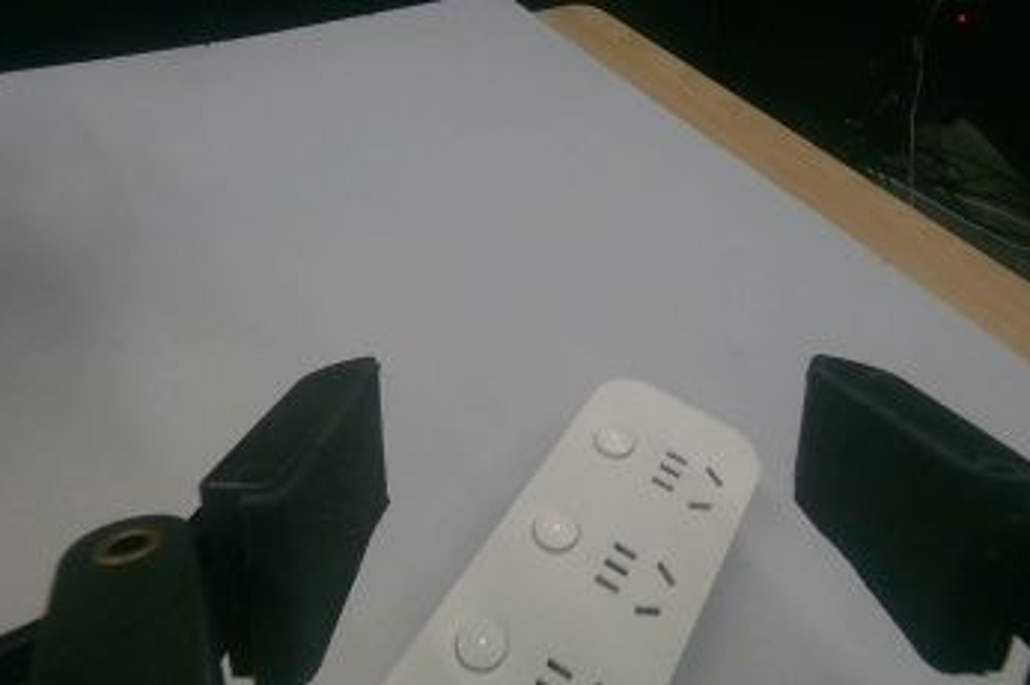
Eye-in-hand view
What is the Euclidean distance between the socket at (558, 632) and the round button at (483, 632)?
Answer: 22 millimeters
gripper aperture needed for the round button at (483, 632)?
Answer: 14 millimeters
